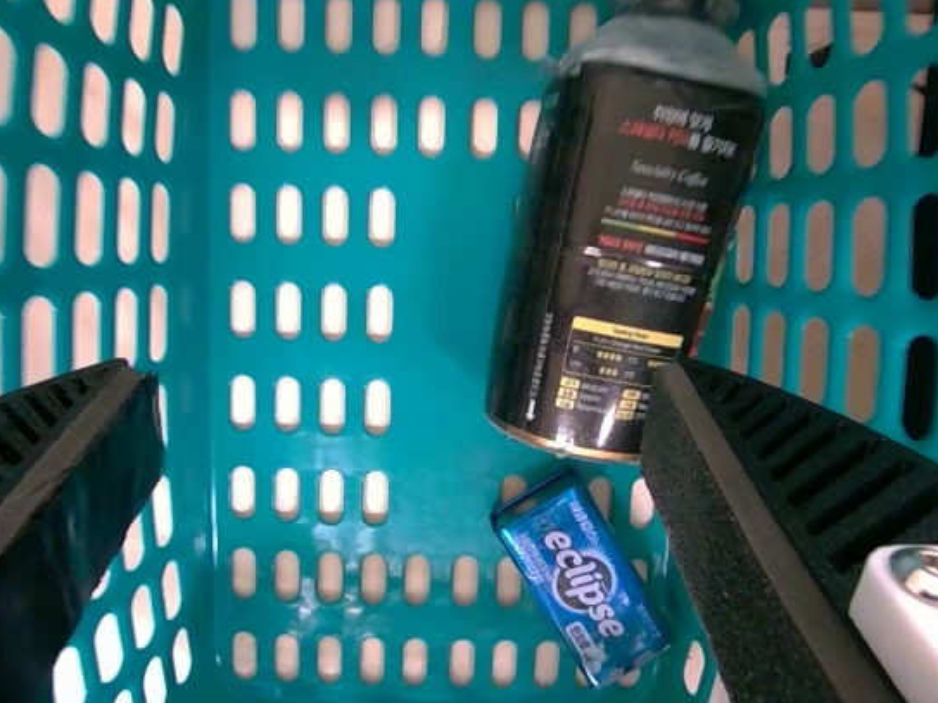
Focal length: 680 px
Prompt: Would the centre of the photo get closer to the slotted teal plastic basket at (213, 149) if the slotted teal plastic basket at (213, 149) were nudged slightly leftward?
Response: No

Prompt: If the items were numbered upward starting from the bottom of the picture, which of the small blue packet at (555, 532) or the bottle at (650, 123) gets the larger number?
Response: The bottle

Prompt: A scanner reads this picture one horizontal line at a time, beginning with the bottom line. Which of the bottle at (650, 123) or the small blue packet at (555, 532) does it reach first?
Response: The small blue packet

